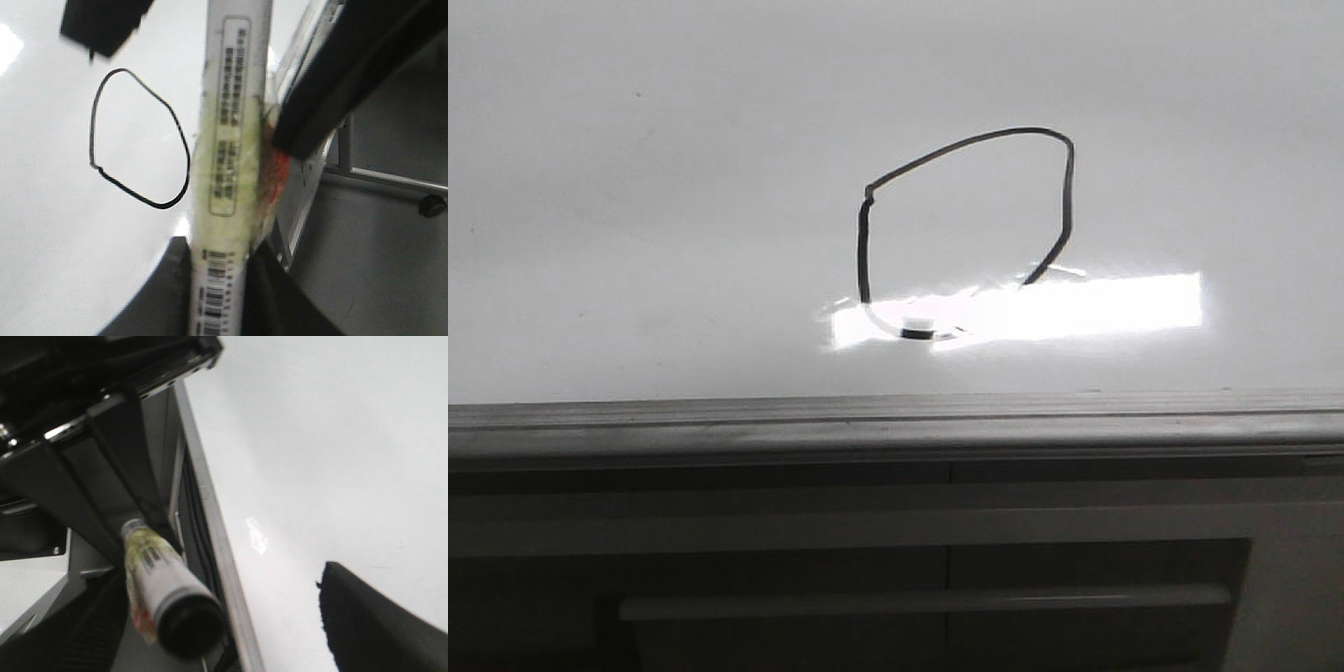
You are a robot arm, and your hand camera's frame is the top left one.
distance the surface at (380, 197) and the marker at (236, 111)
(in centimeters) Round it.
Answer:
119 cm.
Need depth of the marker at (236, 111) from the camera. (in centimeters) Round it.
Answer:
8 cm.
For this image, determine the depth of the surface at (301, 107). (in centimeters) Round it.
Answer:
10 cm.
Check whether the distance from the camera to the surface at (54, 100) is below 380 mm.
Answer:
Yes.
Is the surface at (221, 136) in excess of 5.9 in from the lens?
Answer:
No.
